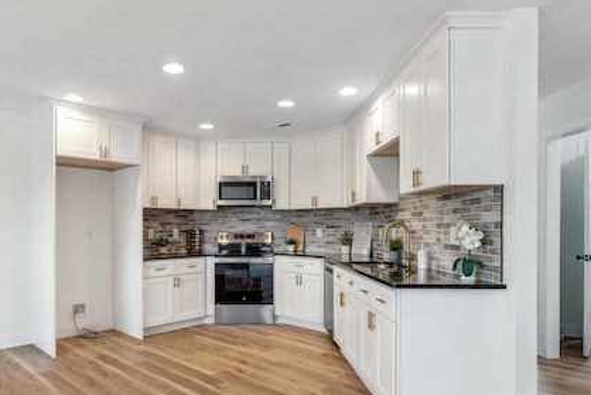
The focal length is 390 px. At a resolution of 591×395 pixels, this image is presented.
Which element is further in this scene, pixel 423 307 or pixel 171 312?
pixel 171 312

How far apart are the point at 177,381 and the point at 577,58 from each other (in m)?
3.90

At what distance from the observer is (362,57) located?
2.95 metres

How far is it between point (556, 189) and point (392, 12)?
9.01ft

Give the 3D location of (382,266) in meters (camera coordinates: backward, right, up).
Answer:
(-3.55, 0.74, -0.63)

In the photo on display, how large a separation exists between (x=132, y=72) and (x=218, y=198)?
238cm

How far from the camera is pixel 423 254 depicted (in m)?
3.32

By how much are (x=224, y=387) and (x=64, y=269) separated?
96.5 inches

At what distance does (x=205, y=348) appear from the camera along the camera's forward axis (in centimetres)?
381

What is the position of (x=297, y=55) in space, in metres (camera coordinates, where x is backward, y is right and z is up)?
(-2.86, -0.01, 0.98)

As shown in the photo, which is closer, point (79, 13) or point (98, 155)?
point (79, 13)

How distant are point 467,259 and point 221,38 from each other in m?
2.10

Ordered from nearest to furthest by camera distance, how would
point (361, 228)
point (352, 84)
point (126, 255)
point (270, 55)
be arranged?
point (270, 55)
point (352, 84)
point (126, 255)
point (361, 228)

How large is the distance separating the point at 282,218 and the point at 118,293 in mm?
2415

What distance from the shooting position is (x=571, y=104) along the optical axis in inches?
151

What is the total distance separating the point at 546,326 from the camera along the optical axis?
13.0 ft

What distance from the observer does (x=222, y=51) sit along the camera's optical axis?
272 centimetres

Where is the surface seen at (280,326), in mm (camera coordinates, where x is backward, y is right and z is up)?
(-4816, -210, -1634)

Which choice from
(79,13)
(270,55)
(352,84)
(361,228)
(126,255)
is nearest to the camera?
(79,13)

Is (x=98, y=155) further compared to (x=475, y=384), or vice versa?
(x=98, y=155)

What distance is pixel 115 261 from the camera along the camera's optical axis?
14.6ft

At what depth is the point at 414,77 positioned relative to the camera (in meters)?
2.88

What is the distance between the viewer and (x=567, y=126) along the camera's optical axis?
3.83 metres
